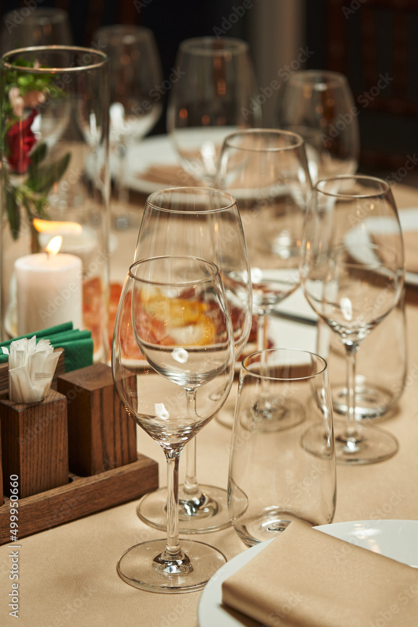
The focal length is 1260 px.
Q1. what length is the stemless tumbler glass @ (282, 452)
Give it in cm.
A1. 11.6 cm.

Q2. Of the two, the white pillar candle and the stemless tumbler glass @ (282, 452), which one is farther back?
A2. The white pillar candle.

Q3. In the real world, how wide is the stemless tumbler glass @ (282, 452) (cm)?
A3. 6.3 cm.

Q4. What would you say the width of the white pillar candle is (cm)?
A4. 6.3 cm.

